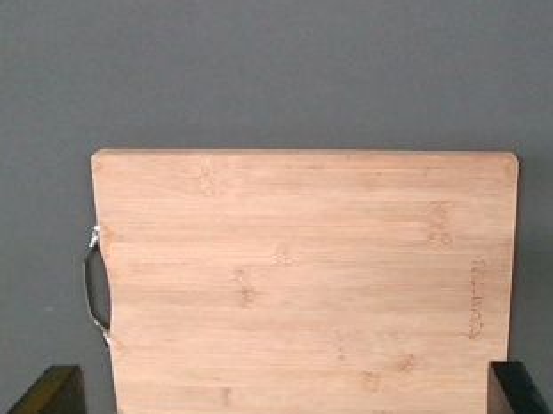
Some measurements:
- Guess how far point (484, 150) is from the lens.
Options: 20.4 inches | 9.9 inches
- 20.4 inches
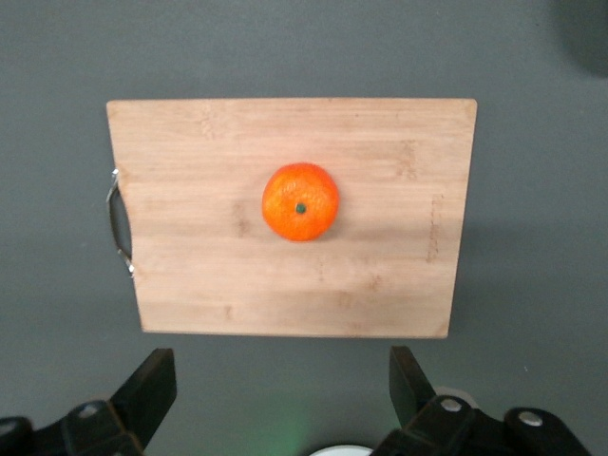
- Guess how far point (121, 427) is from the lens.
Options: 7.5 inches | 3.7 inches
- 3.7 inches
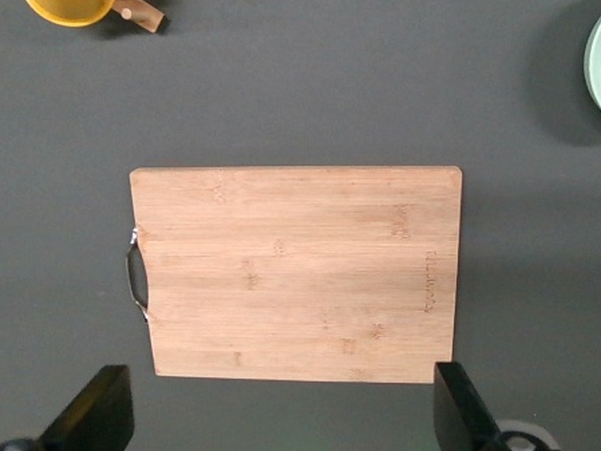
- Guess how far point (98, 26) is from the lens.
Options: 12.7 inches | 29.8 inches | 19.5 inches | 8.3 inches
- 19.5 inches
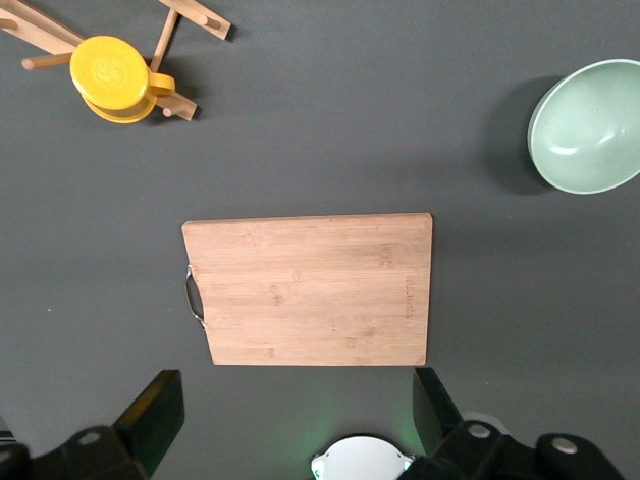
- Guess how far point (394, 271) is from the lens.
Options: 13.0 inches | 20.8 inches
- 20.8 inches
